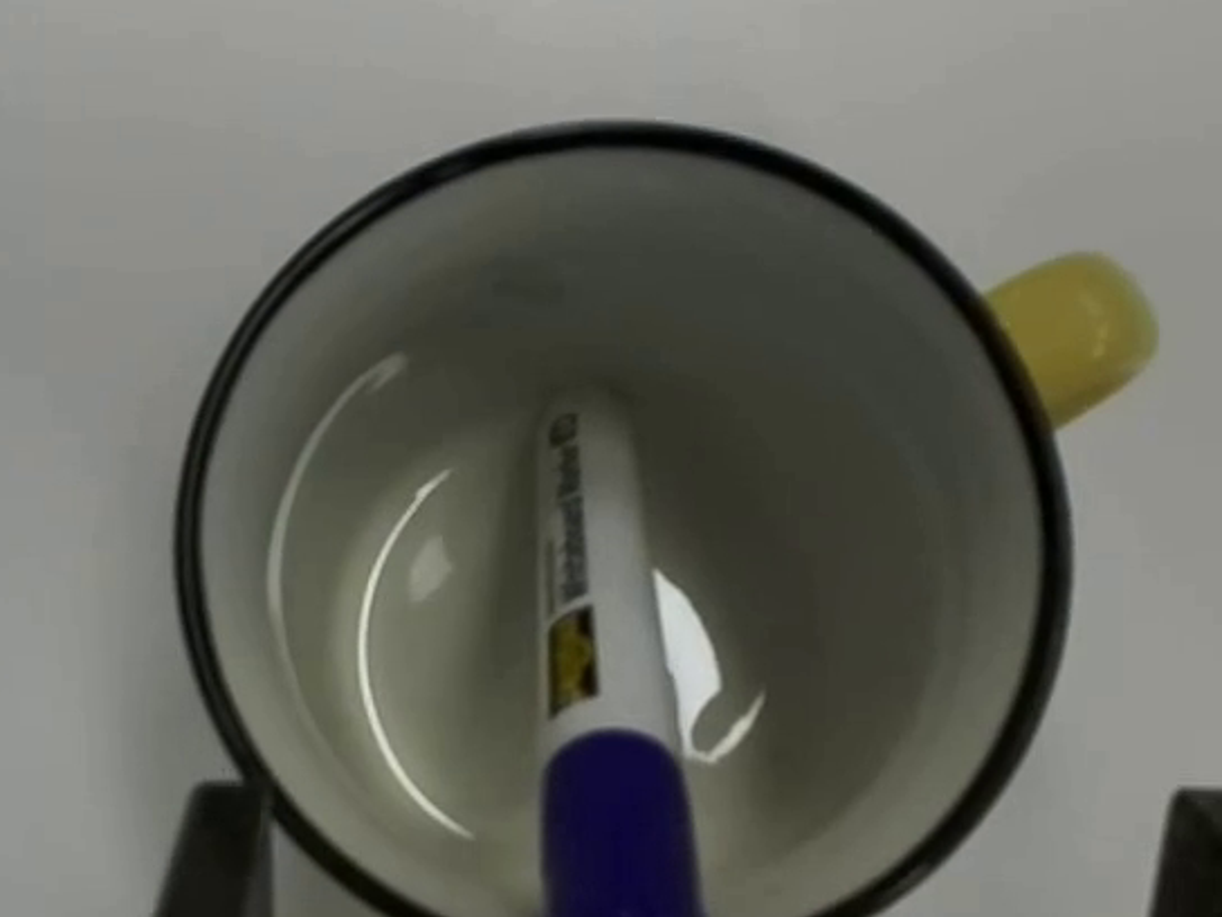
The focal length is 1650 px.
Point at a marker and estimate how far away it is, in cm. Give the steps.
Pixel: (616, 709)
Edge pixels: (541, 766), (680, 760)
Apparent size = √((680 - 541)² + (766 - 760)²) = 139 px
Actual size ≈ 1.4 cm
Depth = focal length · actual size / apparent size = 1650 · 1.4 / 139 = 16.6 cm
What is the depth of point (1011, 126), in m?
0.273
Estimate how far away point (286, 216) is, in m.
0.277
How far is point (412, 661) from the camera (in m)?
0.247
